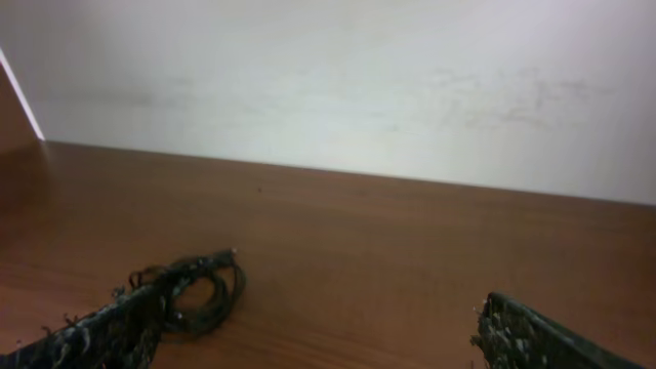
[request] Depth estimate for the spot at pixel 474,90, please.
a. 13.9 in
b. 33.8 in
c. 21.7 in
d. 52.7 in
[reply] c. 21.7 in
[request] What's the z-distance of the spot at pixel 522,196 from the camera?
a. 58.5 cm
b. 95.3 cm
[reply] a. 58.5 cm
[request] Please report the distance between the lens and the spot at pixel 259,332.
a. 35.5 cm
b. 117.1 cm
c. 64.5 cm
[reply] a. 35.5 cm
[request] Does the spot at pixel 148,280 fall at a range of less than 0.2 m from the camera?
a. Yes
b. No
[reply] b. No
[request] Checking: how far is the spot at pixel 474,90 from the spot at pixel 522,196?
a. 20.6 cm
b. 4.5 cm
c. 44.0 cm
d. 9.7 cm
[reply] a. 20.6 cm
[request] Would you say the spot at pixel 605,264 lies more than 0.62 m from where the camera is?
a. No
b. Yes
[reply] a. No
